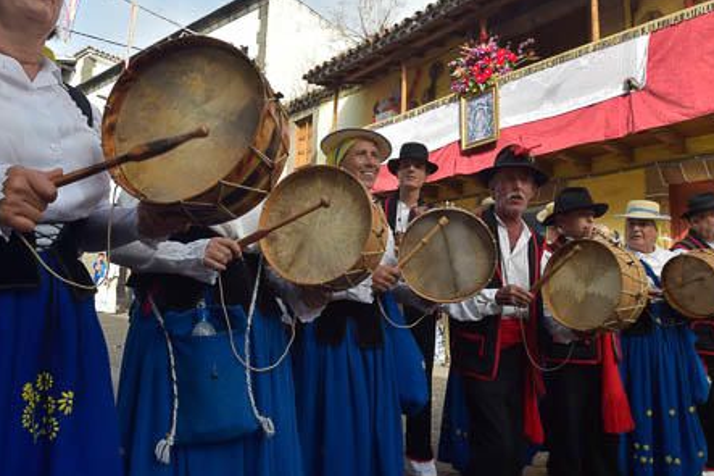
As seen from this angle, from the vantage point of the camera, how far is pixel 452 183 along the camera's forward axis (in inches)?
429

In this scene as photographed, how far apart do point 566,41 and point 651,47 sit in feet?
11.5

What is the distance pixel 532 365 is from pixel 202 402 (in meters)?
2.03

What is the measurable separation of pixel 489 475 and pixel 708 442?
2.74 m

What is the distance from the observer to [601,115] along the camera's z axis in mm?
8103

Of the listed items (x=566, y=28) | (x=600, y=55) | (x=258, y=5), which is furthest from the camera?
(x=258, y=5)

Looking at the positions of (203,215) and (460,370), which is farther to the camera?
(460,370)

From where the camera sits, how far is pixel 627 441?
12.7 feet

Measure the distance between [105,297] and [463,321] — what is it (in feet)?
76.2

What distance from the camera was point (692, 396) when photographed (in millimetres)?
4051

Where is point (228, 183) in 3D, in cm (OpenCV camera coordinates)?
(-31, -13, 129)

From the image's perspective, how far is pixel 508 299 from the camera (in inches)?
113

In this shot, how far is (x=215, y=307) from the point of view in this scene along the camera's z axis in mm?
2025

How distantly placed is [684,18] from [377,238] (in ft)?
23.7

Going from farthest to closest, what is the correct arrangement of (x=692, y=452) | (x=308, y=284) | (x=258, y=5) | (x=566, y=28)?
1. (x=258, y=5)
2. (x=566, y=28)
3. (x=692, y=452)
4. (x=308, y=284)

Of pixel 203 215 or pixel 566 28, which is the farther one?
pixel 566 28

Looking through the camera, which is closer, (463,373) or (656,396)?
(463,373)

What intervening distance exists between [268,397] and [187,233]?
0.70 metres

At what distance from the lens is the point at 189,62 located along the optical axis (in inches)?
55.8

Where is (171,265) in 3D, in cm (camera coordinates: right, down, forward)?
(-65, 10, 189)

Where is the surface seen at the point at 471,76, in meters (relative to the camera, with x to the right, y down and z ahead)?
(2.03, -2.87, 9.85)

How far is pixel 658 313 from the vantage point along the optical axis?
4226mm

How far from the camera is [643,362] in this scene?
403cm
